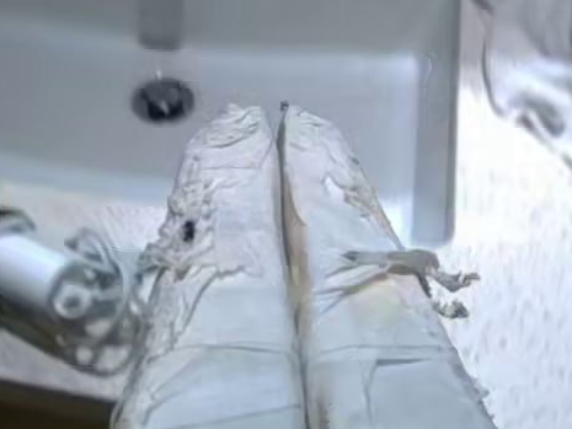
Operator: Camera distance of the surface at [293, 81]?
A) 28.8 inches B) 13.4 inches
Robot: A
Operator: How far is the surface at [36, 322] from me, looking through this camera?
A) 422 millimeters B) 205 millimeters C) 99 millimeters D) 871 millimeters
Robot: A
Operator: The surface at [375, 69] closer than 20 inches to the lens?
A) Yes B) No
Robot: B
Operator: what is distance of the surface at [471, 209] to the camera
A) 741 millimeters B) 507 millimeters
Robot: B
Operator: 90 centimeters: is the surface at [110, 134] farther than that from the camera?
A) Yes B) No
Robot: B
